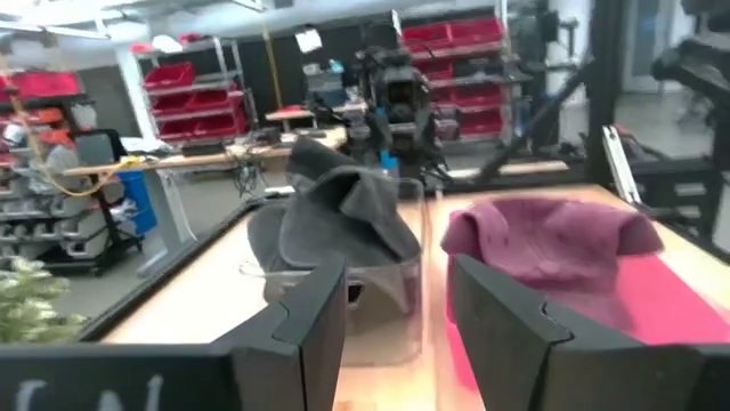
Is the spot at pixel (676,127) farther from the camera than the spot at pixel (234,331), or is it the other way around? the spot at pixel (676,127)
dist the spot at pixel (334,249) to the spot at pixel (535,296)? approximately 30.3 centimetres
Need depth of the spot at pixel (120,312) from the camera. approximately 47.2 centimetres
What distance separates the spot at pixel (334,249) from the camera? approximately 37.1 centimetres
Give the depth of the spot at pixel (535,296) relative to the camera. approximately 7.7 centimetres
Give me the range from the camera to the spot at pixel (534,21). approximately 333.0 centimetres
What is the depth value of the spot at pixel (215,212)? approximately 289.7 centimetres
What is the direct line distance between the spot at pixel (534,21) and the spot at pixel (215,212)? approximately 325.6 centimetres
